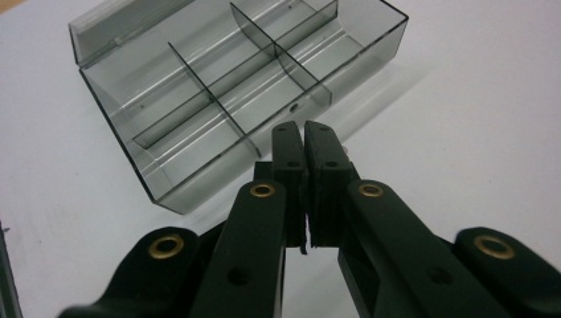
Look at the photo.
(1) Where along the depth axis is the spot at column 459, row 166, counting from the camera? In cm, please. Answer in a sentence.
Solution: Its depth is about 17.9 cm.
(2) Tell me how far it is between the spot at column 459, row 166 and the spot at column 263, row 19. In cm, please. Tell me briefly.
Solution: Close to 19.2 cm.
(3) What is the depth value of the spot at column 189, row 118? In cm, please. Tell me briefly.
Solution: Depth: 21.0 cm.
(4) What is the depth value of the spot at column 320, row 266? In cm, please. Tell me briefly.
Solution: 16.6 cm from the camera.
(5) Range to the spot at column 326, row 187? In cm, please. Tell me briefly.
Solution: About 8.3 cm from the camera.
